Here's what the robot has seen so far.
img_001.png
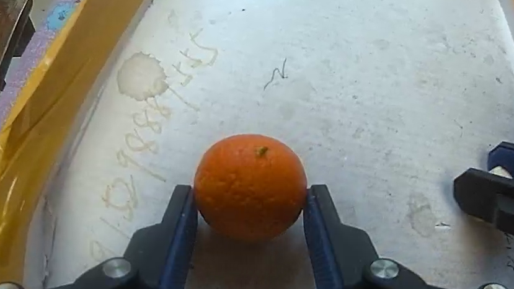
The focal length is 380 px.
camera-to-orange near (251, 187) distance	10.4 cm
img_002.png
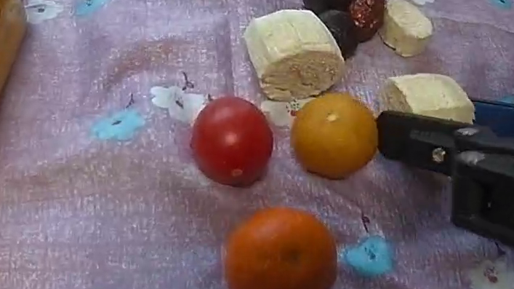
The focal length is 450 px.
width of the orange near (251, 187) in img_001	3.4 cm
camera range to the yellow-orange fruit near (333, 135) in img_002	15.8 cm
